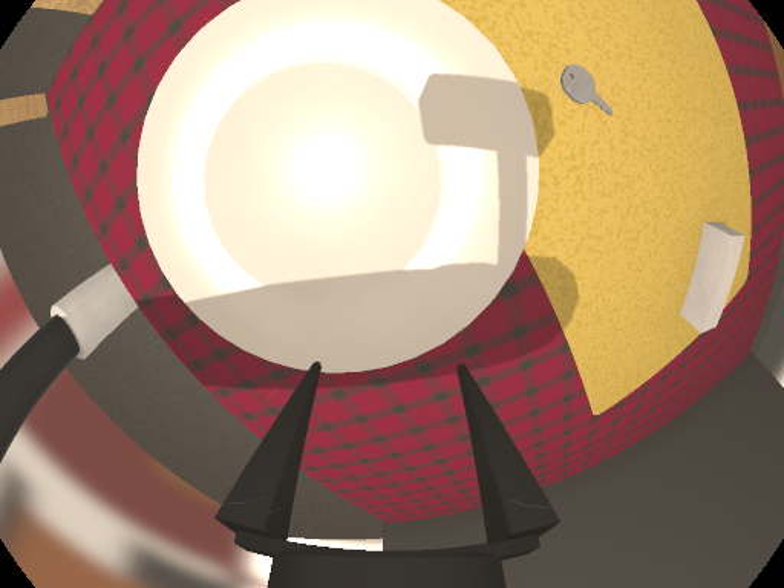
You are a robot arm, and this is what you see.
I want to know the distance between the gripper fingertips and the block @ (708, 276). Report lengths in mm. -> 319 millimeters
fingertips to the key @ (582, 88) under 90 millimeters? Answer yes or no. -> no
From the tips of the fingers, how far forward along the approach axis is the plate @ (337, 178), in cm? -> 5.3 centimeters
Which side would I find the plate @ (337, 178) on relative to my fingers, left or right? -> left
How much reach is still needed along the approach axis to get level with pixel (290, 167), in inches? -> 2.1 inches
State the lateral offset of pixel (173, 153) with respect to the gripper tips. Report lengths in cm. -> left: 14.0 centimeters
